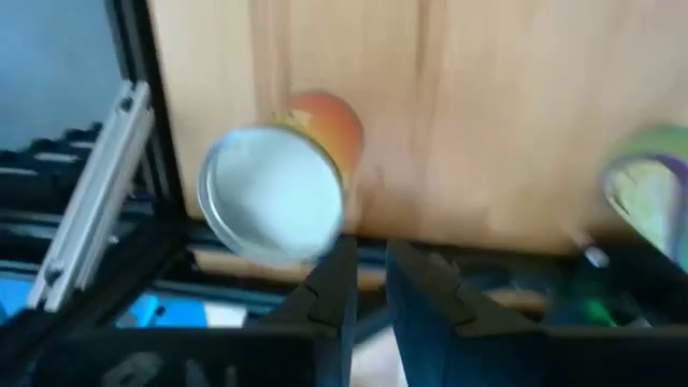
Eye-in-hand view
Prompt: Let me know whether the can at <277, 168> exceeds 4 cm in width. Return JSON.
Response: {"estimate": true}

